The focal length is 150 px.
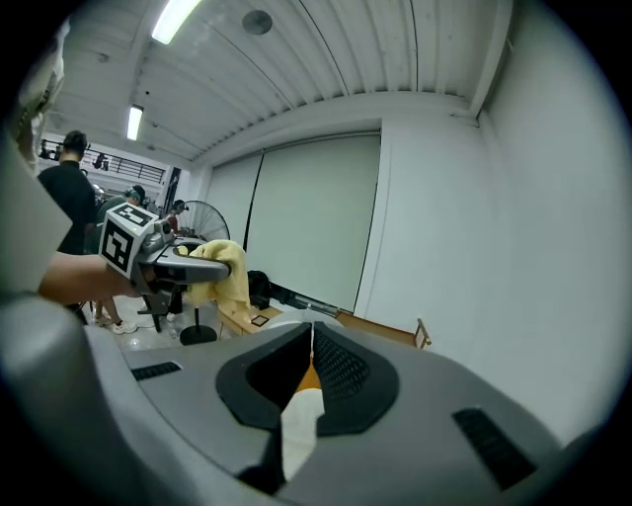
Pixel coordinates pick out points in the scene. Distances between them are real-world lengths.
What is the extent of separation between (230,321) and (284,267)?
88.1cm

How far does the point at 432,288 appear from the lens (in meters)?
1.012

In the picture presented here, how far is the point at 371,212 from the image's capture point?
1.418 metres

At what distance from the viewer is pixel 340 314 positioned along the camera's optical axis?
1.264 m

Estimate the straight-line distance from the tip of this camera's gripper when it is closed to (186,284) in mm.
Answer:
193

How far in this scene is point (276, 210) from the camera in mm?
1948

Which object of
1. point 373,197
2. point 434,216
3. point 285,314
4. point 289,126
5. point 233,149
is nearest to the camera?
point 285,314

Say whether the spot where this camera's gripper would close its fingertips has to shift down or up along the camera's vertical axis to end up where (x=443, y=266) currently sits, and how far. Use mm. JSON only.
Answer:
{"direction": "down", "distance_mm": 73}

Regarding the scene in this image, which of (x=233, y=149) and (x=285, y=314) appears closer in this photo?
(x=285, y=314)

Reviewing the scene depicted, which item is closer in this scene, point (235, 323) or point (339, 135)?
point (235, 323)

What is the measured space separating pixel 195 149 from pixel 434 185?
178.74 inches

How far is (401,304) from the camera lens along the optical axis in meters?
1.112

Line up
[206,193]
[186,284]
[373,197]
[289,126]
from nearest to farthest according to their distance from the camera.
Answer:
[186,284], [373,197], [289,126], [206,193]

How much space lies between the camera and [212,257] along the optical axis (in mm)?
201

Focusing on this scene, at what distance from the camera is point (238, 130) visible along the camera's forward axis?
6.718 ft

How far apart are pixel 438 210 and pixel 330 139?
4.937 ft

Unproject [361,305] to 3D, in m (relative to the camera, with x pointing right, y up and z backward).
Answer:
(0.399, -0.492, -1.250)

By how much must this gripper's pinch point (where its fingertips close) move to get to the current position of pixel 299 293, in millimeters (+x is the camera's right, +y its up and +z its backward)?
(-200, -456, -1635)

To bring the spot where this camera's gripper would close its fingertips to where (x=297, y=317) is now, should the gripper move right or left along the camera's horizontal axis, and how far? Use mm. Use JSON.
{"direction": "left", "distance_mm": 109}

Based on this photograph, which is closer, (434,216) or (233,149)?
(434,216)

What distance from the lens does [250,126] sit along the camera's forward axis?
6.351ft

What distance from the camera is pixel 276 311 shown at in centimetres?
152.0

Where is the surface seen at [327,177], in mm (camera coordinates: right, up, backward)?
(121, 857, -1640)

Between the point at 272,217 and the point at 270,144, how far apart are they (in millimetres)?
1220

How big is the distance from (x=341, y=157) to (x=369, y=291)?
4.903 ft

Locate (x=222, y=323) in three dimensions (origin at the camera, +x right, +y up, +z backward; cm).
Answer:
(-99.4, -77.1, -132.7)

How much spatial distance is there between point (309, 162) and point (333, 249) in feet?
3.826
